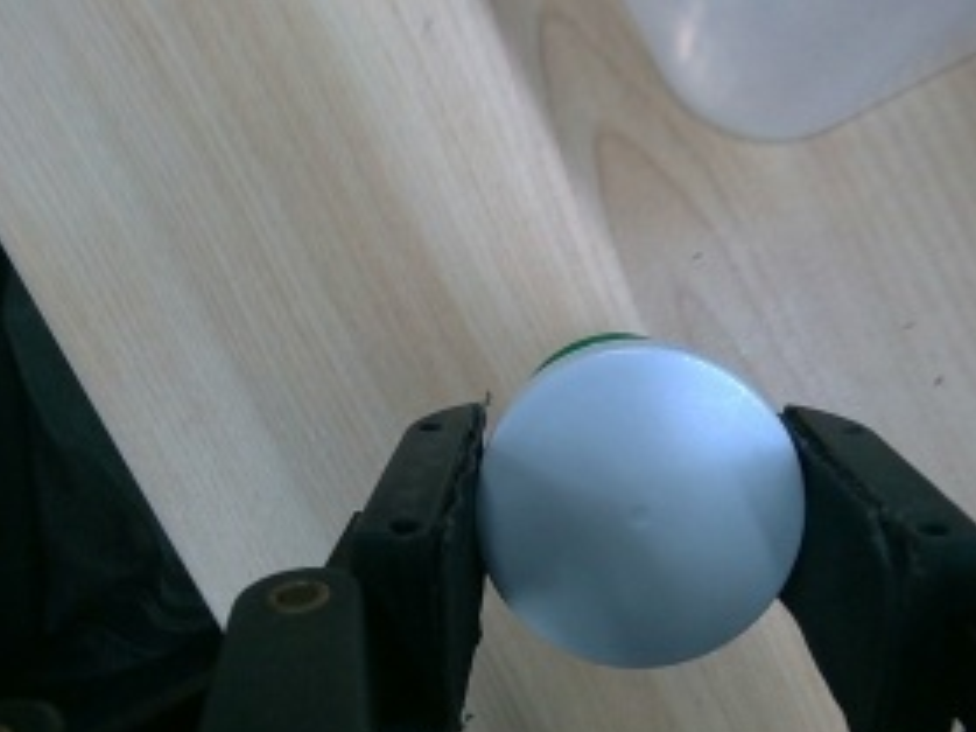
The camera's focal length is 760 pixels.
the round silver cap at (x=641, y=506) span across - 37 mm
